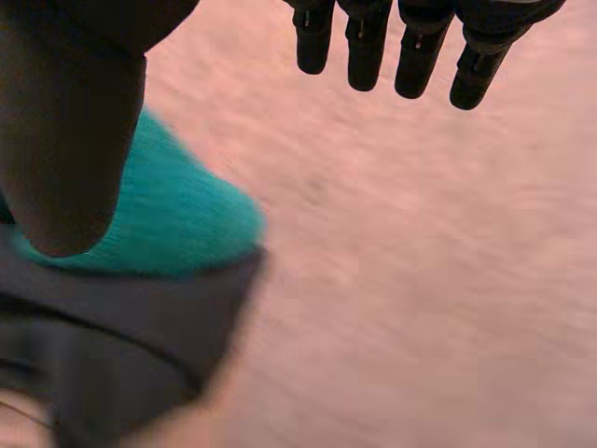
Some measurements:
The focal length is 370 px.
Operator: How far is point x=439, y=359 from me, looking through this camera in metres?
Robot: About 0.714 m.
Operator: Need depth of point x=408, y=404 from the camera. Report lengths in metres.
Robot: About 0.719 m.
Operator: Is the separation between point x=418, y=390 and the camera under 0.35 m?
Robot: Nope.
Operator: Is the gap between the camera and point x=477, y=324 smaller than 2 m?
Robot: Yep.
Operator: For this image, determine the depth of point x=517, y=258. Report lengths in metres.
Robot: About 0.702 m.
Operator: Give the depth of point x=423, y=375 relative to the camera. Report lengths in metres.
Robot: About 0.714 m.
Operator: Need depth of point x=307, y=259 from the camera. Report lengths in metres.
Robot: About 0.645 m.
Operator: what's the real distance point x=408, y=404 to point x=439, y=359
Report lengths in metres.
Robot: About 0.109 m.
